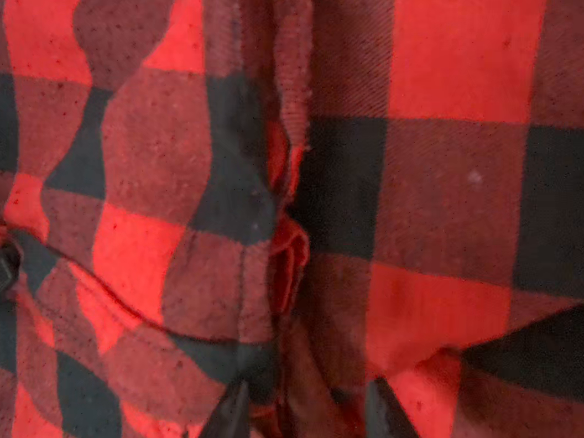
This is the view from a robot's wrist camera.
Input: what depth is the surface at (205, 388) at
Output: Approximately 111 millimetres
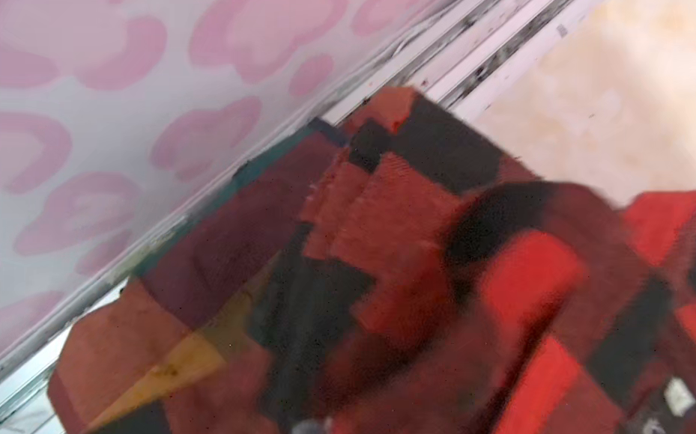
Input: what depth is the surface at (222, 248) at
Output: Approximately 242 millimetres
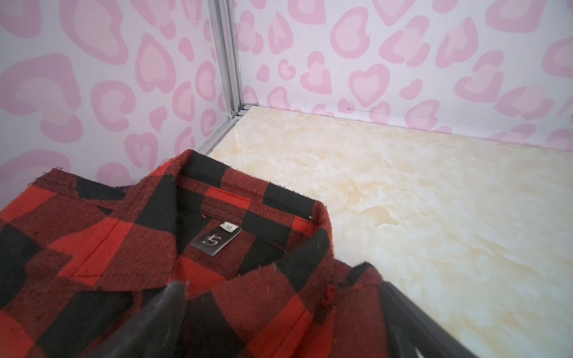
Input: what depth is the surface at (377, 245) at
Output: Approximately 215 millimetres
